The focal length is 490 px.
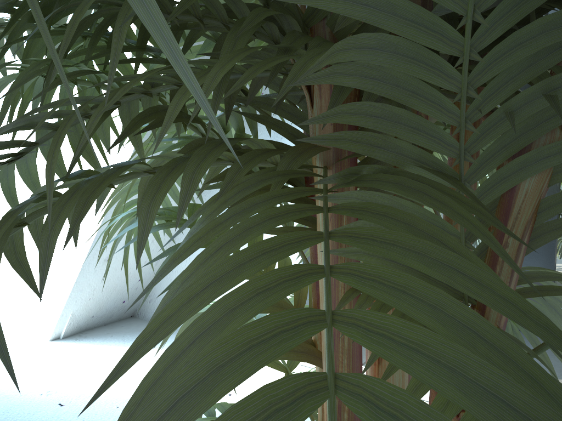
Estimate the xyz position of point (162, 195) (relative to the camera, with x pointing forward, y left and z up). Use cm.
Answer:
(27, 6, 1)

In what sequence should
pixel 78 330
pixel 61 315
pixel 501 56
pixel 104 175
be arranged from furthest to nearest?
pixel 78 330
pixel 61 315
pixel 104 175
pixel 501 56

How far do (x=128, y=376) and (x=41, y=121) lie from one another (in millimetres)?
1720

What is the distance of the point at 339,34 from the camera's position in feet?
0.96

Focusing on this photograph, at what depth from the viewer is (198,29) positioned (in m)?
0.35

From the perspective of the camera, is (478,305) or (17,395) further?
(17,395)

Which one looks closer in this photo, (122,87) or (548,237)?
(122,87)

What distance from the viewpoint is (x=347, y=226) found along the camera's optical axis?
259 mm

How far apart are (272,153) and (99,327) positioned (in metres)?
2.25

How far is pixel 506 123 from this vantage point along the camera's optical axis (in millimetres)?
235

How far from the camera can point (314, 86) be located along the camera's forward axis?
0.30 meters

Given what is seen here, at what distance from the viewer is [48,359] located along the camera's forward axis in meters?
1.91

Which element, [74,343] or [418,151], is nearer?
[418,151]

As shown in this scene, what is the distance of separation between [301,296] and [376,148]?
8.3 inches

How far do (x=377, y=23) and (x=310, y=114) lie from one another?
0.36 ft

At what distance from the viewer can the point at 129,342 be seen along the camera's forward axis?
2.10 meters

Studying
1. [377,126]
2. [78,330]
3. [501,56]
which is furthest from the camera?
[78,330]

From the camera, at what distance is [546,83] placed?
22 centimetres

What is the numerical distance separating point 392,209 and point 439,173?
50 millimetres

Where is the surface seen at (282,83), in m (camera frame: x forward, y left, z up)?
(0.33, 0.00, 0.09)

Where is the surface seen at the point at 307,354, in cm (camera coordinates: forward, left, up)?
(37, -2, -11)

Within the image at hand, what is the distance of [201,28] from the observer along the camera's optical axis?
1.14 feet

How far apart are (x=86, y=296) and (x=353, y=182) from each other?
206cm
